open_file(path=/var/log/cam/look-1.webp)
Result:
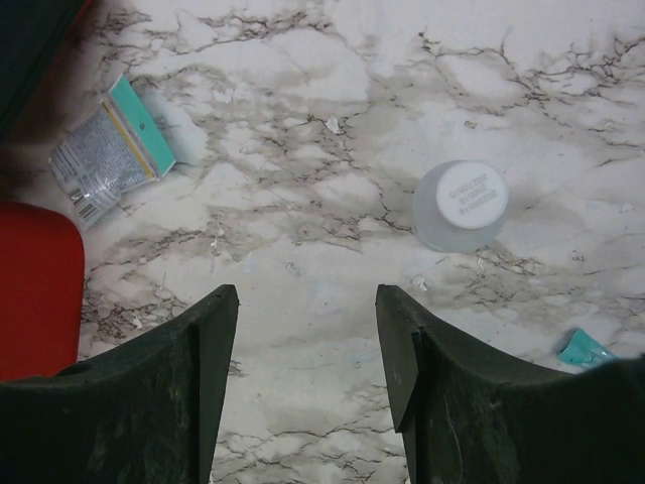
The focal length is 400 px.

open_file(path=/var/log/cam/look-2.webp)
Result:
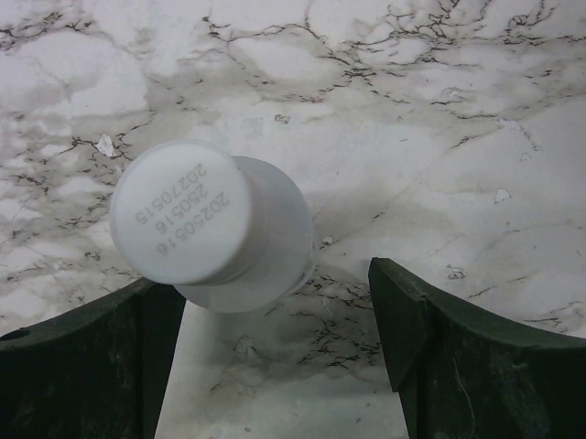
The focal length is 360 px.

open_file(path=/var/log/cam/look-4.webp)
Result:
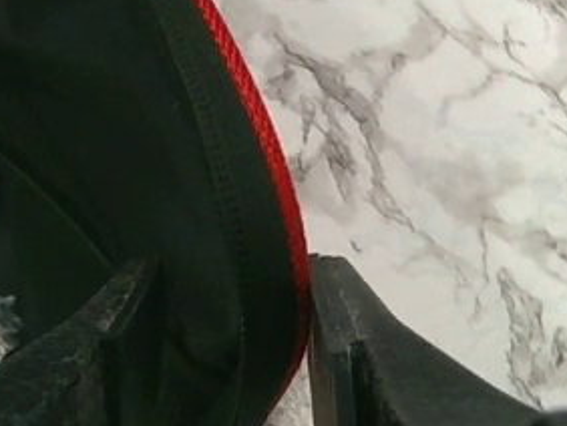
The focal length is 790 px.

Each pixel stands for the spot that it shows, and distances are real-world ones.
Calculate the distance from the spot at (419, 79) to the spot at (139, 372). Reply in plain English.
39.8 cm or so.
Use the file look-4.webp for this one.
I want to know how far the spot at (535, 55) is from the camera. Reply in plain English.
The depth is 48.8 cm.
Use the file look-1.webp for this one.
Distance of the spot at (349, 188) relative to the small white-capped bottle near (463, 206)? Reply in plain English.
approx 11.8 cm
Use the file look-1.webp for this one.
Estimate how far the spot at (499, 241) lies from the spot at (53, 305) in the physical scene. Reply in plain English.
Looks like 31.2 cm.
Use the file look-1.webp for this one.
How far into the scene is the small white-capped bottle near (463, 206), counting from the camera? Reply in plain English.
Around 16.2 cm.
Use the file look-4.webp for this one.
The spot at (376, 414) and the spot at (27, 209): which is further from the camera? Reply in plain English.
It would be the spot at (27, 209).
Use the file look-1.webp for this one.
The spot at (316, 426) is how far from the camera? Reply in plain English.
It's about 27.0 cm away.
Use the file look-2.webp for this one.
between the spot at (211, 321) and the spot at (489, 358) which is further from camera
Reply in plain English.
The spot at (211, 321) is further.
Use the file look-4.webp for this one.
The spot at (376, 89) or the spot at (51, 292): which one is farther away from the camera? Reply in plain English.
It's the spot at (376, 89).
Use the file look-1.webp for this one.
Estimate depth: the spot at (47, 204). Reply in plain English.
31.5 cm, roughly.
